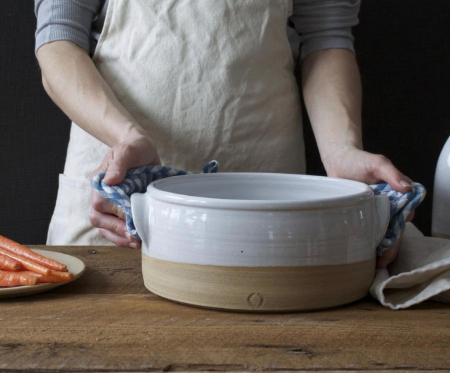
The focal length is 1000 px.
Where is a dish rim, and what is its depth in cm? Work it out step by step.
Position in the image: (258, 202)
Endpoints: (147, 192), (373, 194)
Size in the image = √((373 - 147)² + (194 - 192)²) = 226 px
Actual size ≈ 25.9 cm
Distance from the camera = focal length × actual size / size in the image = 1000 × 25.9 / 226 = 114.6 cm
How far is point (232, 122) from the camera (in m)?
1.698
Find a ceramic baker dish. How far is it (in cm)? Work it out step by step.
Position in the image: (258, 239)
Endpoints: (140, 235), (379, 241)
Size in the image = √((379 - 140)² + (241 - 235)²) = 239 px
Actual size ≈ 27.6 cm
Distance from the camera = focal length × actual size / size in the image = 1000 × 27.6 / 239 = 115.5 cm
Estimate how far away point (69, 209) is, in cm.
179.3
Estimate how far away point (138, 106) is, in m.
1.685
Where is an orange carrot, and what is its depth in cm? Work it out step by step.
Position in the image: (50, 276)
Endpoints: (19, 272), (73, 278)
Size in the image = √((73 - 19)² + (278 - 272)²) = 54 px
Actual size ≈ 6.7 cm
Distance from the camera = focal length × actual size / size in the image = 1000 × 6.7 / 54 = 124.1 cm
